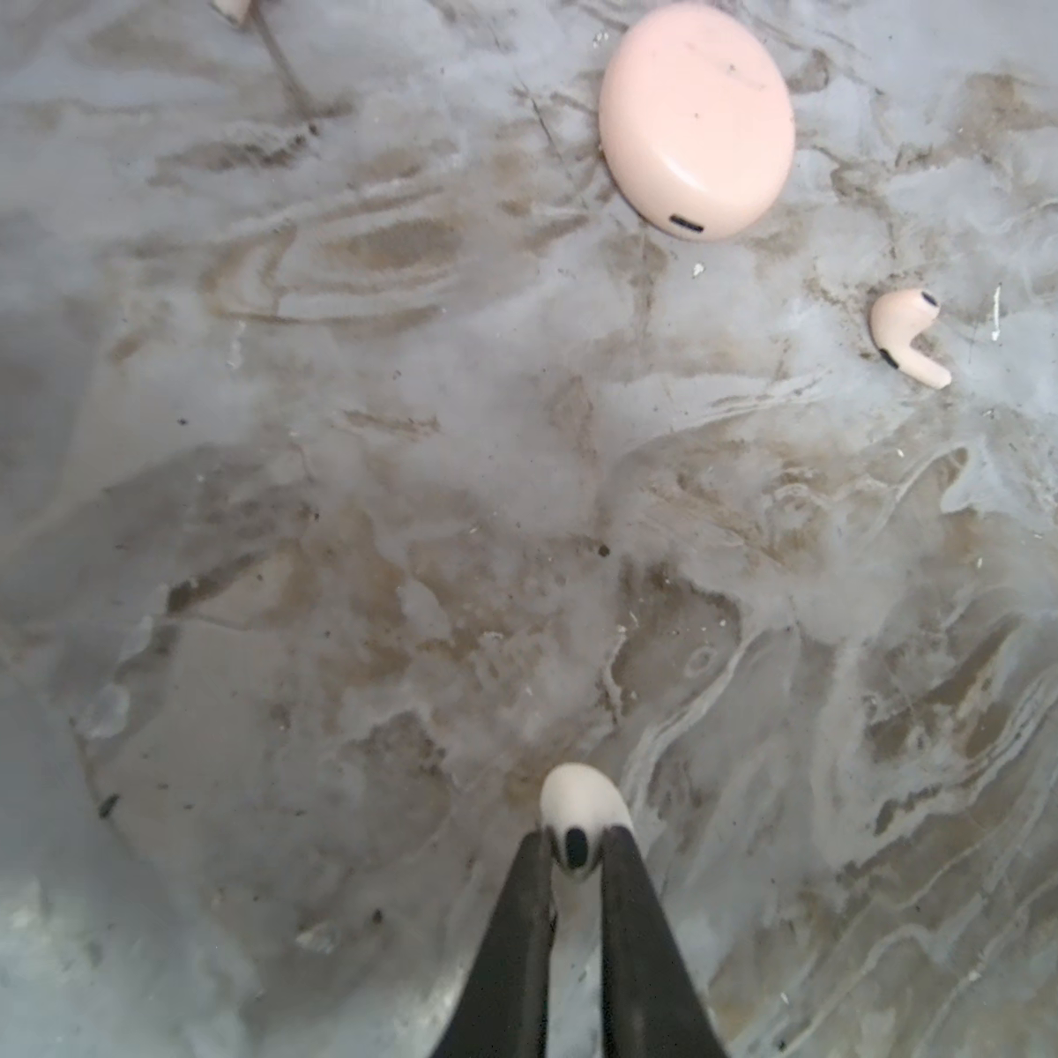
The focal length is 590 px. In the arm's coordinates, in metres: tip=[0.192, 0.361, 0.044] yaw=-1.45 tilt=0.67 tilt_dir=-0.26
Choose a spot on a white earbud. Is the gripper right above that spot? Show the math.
White earbud: at (905, 310)
Spot straight below the gripper: (532, 806)
Error right in the picture ≈ 0.099 m
Error up in the picture ≈ 0.112 m
Picture right, in the arm's axes = (cos(yaw), sin(yaw)) = (cos(-1.45), sin(-1.45)) = (0.121, -0.993)
Picture up, in the arm's axes = (-sin(yaw), cos(yaw)) = (0.993, 0.121)
Move = error right × picture right + error up × picture up = 0.099 × (0.121, -0.993) + 0.112 × (0.993, 0.121) = (0.123, -0.085) m
New position = tip + move = (0.192, 0.361) + (0.123, -0.085) = (0.315, 0.276) m
Distance to move = √(0.123² + (-0.085)²) = 0.150 m
Lined up (within 0.02 m)? 0.150 ≥ 0.02, so no
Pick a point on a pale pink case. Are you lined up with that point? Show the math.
Pale pink case: at (694, 104)
Spot straight below the gripper: (532, 806)
Error right in the picture ≈ 0.031 m
Error up in the picture ≈ 0.142 m
Picture right, in the arm's axes = (cos(yaw), sin(yaw)) = (cos(-1.45), sin(-1.45)) = (0.121, -0.993)
Picture up, in the arm's axes = (-sin(yaw), cos(yaw)) = (0.993, 0.121)
Move = error right × picture right + error up × picture up = 0.031 × (0.121, -0.993) + 0.142 × (0.993, 0.121) = (0.145, -0.014) m
New position = tip + move = (0.192, 0.361) + (0.145, -0.014) = (0.337, 0.347) m
Distance to move = √(0.145² + (-0.014)²) = 0.146 m
Lined up (within 0.02 m)? 0.146 ≥ 0.02, so no
